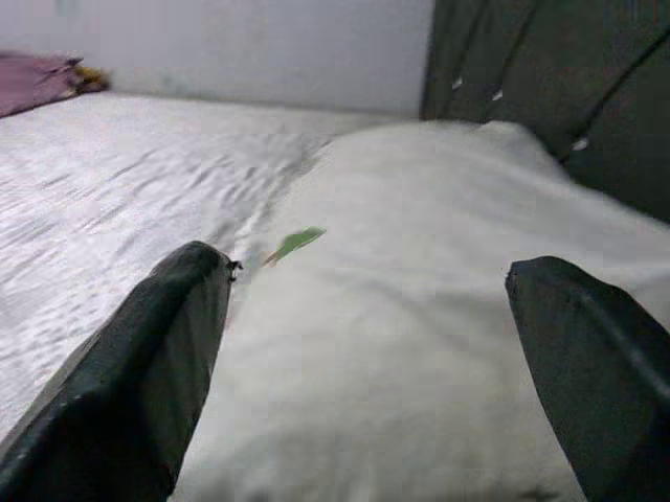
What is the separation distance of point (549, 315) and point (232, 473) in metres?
0.191

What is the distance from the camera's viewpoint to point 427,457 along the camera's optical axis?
0.642 feet

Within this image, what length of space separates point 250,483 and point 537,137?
52.2 centimetres

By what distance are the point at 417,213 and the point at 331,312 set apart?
95 mm

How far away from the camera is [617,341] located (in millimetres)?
66

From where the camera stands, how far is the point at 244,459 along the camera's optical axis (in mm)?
215

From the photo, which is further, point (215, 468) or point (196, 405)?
point (215, 468)

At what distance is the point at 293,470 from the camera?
208 mm

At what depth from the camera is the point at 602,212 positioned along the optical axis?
0.284m

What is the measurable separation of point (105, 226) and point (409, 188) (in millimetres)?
462

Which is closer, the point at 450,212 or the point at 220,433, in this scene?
the point at 220,433

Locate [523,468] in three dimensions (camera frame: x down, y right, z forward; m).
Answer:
(0.097, 0.083, 0.187)

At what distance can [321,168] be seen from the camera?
43.2cm

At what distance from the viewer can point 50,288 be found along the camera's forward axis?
0.452 m

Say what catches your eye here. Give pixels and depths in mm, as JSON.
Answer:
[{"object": "blurred pillow", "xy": [419, 315], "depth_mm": 217}]

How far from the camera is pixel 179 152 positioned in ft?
2.954

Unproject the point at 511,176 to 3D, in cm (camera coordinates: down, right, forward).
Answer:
(-5.7, 14.0, 34.0)

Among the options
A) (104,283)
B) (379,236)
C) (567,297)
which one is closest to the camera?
(567,297)
